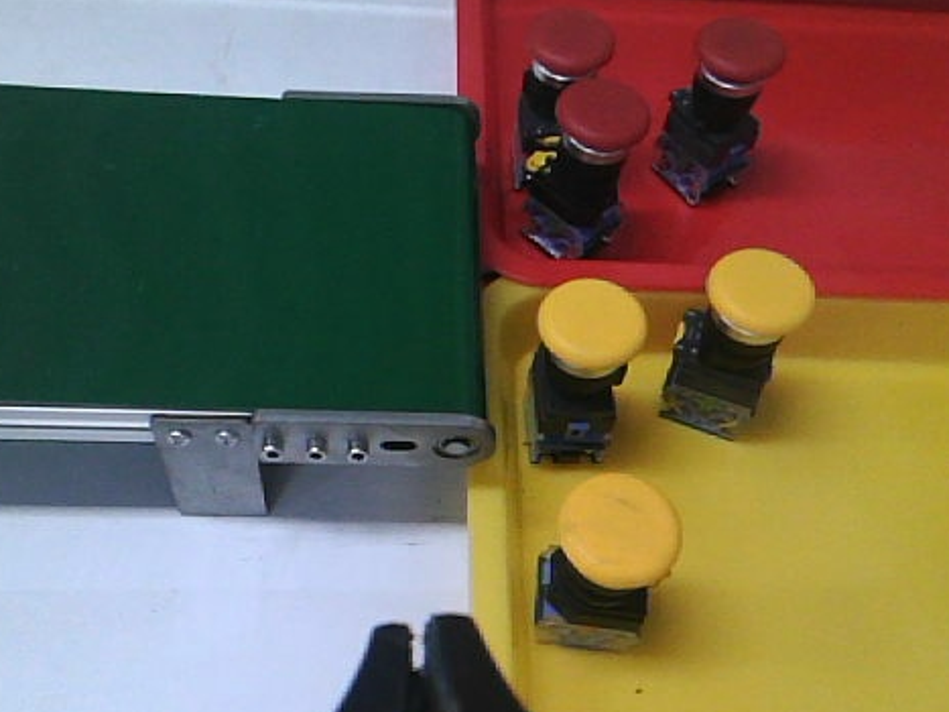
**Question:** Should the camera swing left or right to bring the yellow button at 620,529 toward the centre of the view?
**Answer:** right

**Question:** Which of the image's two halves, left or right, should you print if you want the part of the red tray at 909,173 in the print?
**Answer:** right

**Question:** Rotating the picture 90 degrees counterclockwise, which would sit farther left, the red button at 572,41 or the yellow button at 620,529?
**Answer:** the red button

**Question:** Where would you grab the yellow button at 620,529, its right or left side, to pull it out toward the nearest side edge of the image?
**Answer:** right

